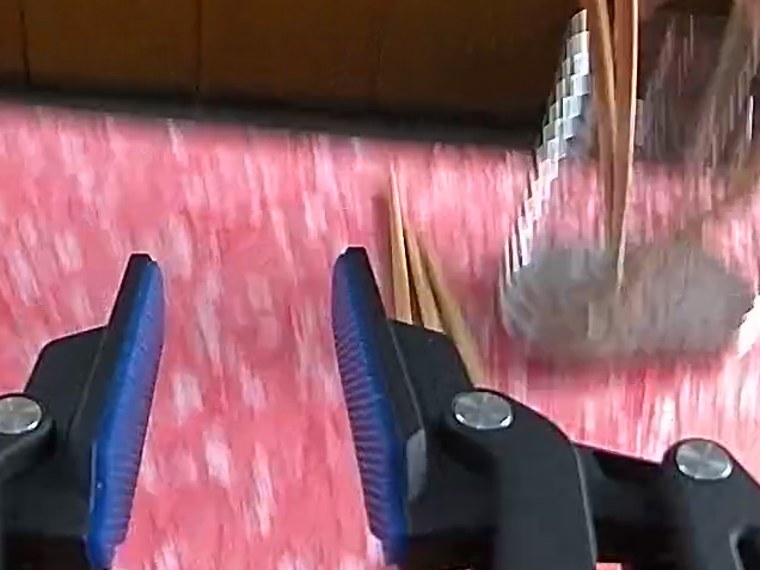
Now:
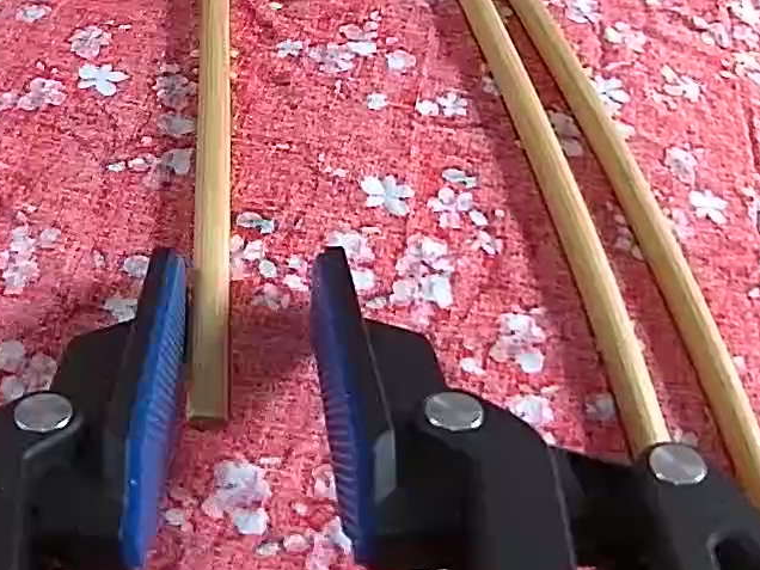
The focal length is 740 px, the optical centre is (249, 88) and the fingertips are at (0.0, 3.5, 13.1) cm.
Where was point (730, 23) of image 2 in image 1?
[649, 428]
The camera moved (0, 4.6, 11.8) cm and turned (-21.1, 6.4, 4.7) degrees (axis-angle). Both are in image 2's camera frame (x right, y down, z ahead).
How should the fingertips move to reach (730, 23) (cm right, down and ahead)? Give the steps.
In image 1: (649, 428)
Lens distortion: too large to triangulate
Depth by eye: about 18.9 cm
Right of the camera: about 14.6 cm
Down from the camera: about -2.0 cm
Offset = (right, down, depth) - fingertips = (14.6, -2.0, 18.9) - (0.0, 3.5, 13.1) = (14.6, -5.5, 5.8) cm
Is that point where the fingertips would close? no
